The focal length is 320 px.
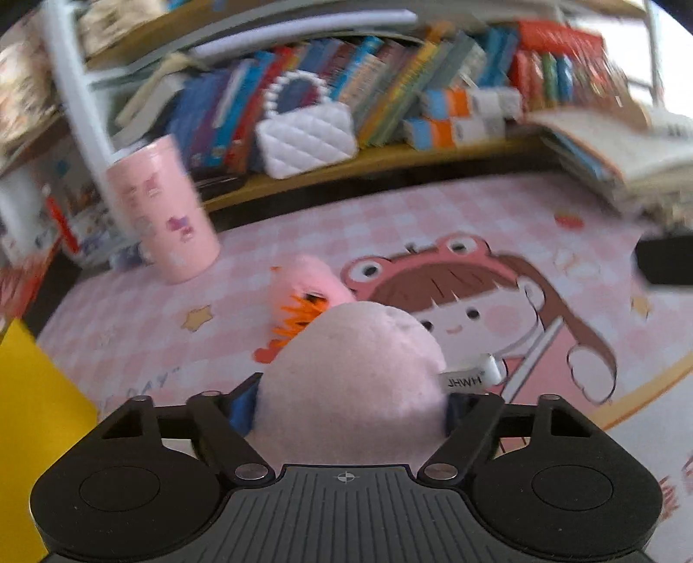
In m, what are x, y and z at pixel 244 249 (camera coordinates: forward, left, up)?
(0.375, 0.125, 0.061)

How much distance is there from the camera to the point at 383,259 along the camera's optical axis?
11.97 inches

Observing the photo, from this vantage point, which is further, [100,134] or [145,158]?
[100,134]

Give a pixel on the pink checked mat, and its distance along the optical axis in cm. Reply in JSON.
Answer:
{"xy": [454, 225], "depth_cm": 32.4}

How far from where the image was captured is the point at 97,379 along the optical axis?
25.6cm

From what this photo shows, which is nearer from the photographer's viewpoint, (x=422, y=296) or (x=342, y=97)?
(x=422, y=296)

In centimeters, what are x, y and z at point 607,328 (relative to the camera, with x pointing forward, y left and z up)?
(18.7, -19.7, -2.2)

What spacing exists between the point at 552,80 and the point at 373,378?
2.182 feet

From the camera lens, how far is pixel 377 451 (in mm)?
103

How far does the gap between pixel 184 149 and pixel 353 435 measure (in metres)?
0.510

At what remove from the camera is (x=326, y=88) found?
1.243 feet

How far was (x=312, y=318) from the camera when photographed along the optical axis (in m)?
0.208

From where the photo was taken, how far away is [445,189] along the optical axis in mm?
393

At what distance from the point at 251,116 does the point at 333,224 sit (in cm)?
21.9

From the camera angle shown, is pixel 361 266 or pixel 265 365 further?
pixel 361 266

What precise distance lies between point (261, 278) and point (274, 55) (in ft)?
1.094

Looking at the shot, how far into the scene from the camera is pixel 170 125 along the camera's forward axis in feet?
1.325

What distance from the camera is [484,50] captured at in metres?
0.362
